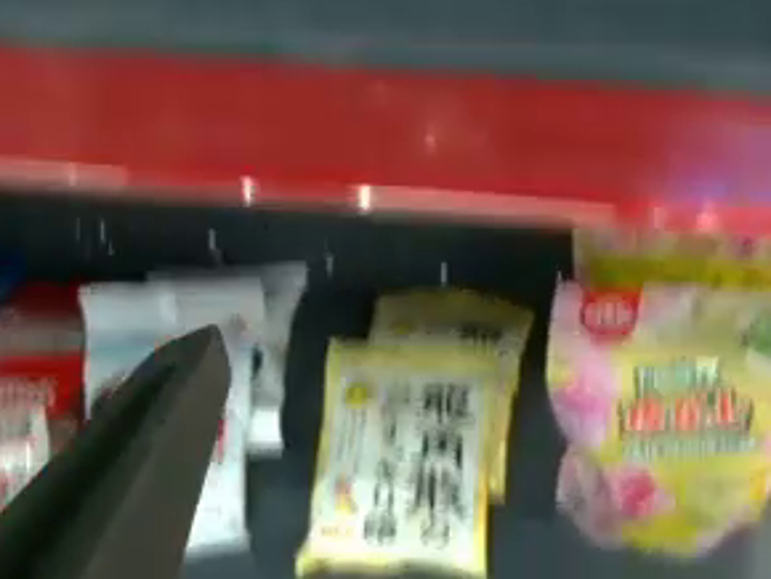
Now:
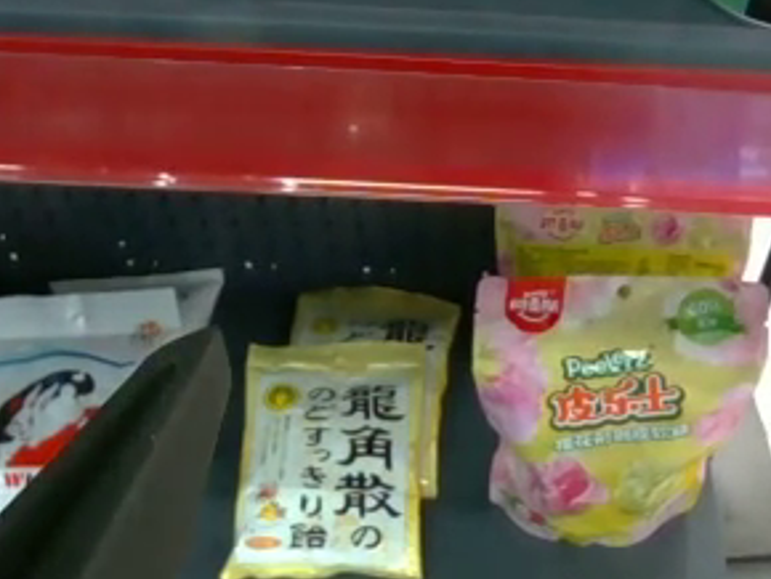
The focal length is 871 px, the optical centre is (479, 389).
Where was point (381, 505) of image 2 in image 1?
[450, 502]
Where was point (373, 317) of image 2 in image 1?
[449, 319]
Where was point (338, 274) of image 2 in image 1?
[419, 277]
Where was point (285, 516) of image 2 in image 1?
[358, 509]
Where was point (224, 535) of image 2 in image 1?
[299, 524]
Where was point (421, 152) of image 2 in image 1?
[512, 171]
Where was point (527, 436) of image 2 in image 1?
[596, 442]
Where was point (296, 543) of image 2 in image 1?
[367, 535]
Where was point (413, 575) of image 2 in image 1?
[478, 571]
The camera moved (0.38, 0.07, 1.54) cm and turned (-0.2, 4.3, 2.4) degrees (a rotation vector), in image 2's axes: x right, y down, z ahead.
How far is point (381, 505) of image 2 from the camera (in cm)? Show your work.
Same point in image 1: (450, 502)
Lens distortion: small
With the camera's turn undone = (450, 502) rotated by (0.2, -4.3, -2.4) degrees = (389, 502)
Parallax in x = 389 - 381 = 8 px, too small to triangulate
Estimated depth ≈ 60.3 cm
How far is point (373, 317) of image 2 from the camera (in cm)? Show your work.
Same point in image 1: (449, 319)
Lens distortion: small
With the camera's turn undone = (449, 319) rotated by (0.2, -4.3, -2.4) degrees = (380, 318)
Parallax in x = 380 - 373 = 7 px, too small to triangulate
Estimated depth ≈ 70.0 cm
